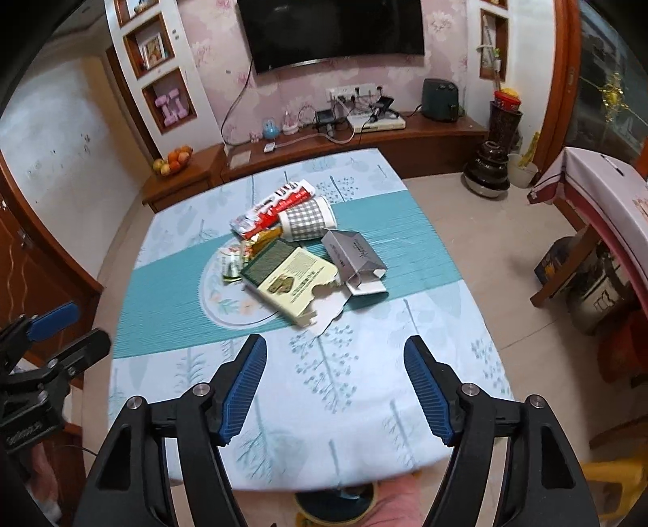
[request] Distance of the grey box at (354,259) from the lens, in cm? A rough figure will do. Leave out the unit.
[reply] 34
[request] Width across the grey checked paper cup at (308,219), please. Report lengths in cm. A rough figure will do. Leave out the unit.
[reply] 9
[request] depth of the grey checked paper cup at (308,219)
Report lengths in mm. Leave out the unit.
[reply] 395
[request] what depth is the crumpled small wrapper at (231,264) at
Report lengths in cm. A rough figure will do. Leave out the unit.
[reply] 40
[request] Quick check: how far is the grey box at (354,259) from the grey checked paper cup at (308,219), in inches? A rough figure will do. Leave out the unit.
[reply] 5
